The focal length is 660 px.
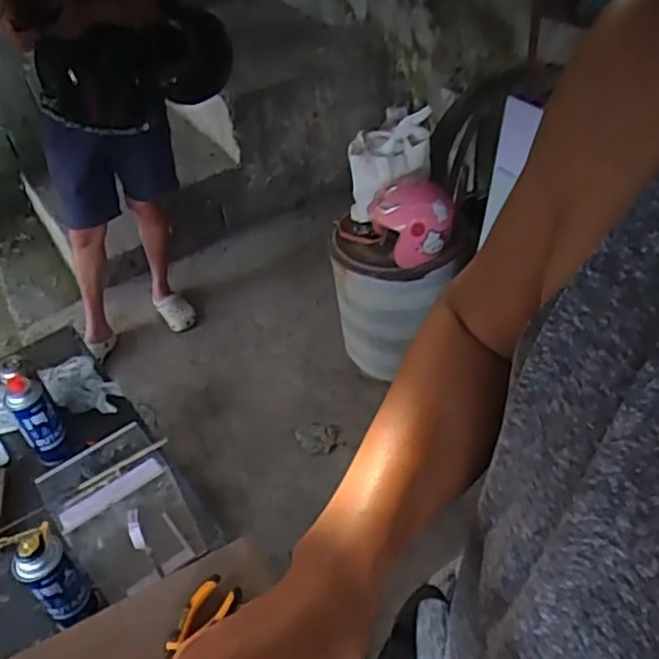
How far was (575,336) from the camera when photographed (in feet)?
0.928

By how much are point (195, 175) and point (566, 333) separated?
2360mm

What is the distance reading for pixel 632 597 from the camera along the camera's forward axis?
27.9cm

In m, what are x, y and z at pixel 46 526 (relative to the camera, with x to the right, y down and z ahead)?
(-0.380, 0.265, 0.881)

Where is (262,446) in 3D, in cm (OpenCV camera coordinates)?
(-19.8, 34.8, 194.5)

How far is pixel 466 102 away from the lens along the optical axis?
89.50 inches

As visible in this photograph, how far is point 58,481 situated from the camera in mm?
924

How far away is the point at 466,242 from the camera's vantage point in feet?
5.933

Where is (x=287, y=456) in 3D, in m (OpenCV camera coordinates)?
(-0.122, 0.372, 1.925)

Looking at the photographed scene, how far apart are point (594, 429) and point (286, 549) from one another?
4.839 ft

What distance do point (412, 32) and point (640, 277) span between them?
2.570 meters

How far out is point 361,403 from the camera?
6.867ft

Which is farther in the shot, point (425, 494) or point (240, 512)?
point (240, 512)

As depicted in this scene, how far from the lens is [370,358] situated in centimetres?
202.1

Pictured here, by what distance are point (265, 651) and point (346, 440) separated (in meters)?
1.645

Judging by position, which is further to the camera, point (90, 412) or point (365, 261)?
point (365, 261)

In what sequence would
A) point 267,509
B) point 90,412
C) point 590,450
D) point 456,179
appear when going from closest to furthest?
point 590,450 < point 90,412 < point 267,509 < point 456,179

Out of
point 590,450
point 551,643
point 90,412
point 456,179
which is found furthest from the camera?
point 456,179

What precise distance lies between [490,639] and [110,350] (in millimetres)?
2086

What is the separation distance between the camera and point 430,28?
8.072ft

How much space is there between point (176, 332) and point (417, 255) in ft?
3.263

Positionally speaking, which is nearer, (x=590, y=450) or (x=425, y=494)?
(x=590, y=450)

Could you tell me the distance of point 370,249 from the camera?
72.20 inches
